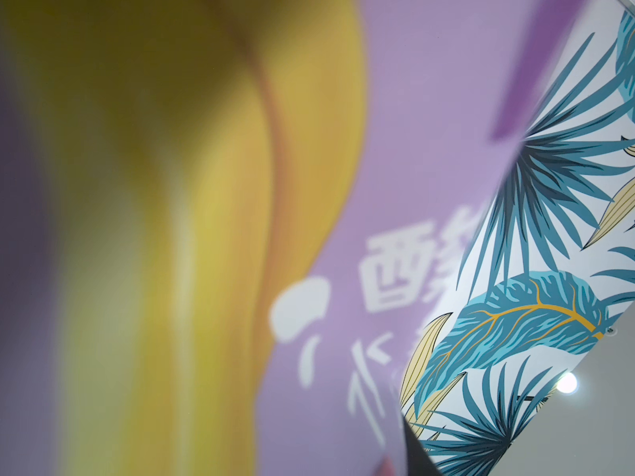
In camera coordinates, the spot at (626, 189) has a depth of 0.576 m.
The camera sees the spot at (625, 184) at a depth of 0.573 m.
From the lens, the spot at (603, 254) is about 0.609 m away.
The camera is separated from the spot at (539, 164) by 0.542 m.
